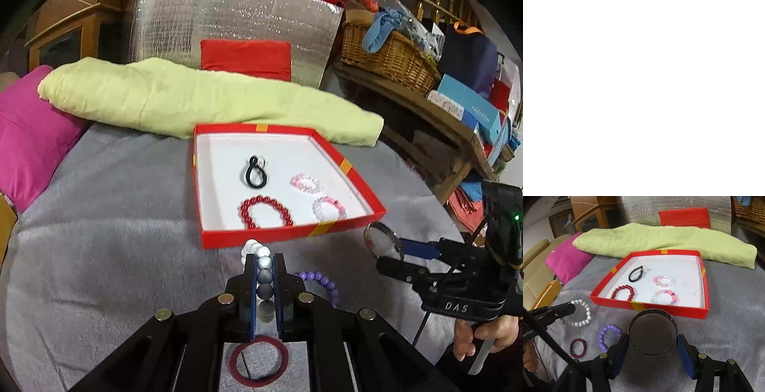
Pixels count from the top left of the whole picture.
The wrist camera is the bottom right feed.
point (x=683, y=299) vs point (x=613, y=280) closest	point (x=683, y=299)
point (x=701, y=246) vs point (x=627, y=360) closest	point (x=627, y=360)
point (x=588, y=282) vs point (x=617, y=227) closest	point (x=588, y=282)
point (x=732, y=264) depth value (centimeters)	28.1
